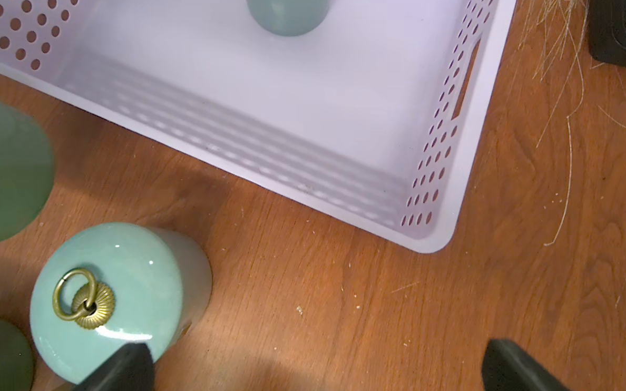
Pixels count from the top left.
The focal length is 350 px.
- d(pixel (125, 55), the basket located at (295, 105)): 6.0 inches
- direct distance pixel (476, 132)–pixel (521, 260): 5.3 inches
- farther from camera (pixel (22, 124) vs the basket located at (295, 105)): The basket located at (295, 105)
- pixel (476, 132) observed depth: 8.8 inches
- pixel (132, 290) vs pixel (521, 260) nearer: Pixel (132, 290)
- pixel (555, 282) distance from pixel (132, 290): 12.4 inches
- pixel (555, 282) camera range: 11.7 inches
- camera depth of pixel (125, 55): 11.8 inches
